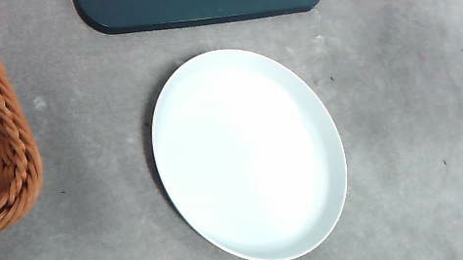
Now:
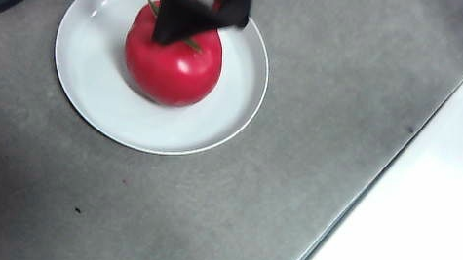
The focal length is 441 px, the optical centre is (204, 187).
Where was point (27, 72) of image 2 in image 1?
[115, 107]
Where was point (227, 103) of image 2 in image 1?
[294, 216]
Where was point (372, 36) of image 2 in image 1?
[429, 200]
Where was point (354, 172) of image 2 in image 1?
out of view
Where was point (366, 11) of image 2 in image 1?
[429, 173]
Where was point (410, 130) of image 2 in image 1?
out of view
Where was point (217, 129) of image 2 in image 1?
[279, 240]
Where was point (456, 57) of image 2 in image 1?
out of view
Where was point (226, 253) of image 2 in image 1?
out of view
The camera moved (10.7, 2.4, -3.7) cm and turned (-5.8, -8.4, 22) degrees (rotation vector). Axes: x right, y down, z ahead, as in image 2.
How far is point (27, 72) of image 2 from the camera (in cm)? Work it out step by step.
In image 1: (115, 107)
Lens distortion: small
With the camera's turn undone = (115, 107) rotated by (5.8, 8.4, -22) degrees = (147, 91)
Disparity in x = 147 − 27 = 120 px
Pixels from centre = 147 − 204 = -57 px
Depth = (focal length × move right − pixels from centre × move ahead) ÷ disparity = (441 × 10.7 − (-57) × (-3.7)) ÷ 120 = (4718.7 − 210.9) ÷ 120 = 4507.8 ÷ 120 = 37.6 cm
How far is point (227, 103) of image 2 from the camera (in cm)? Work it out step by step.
In image 1: (294, 216)
Lens distortion: small
With the camera's turn undone = (294, 216) rotated by (5.8, 8.4, -22) degrees = (359, 122)
Disparity in x = 359 − 227 = 132 px
Pixels from centre = 359 − 204 = 155 px
Depth = (focal length × move right − pixels from centre × move ahead) ÷ disparity = (441 × 10.7 − 155 × (-3.7)) ÷ 132 = (4718.7 − (-573.5)) ÷ 132 = 5292.2 ÷ 132 = 40.1 cm
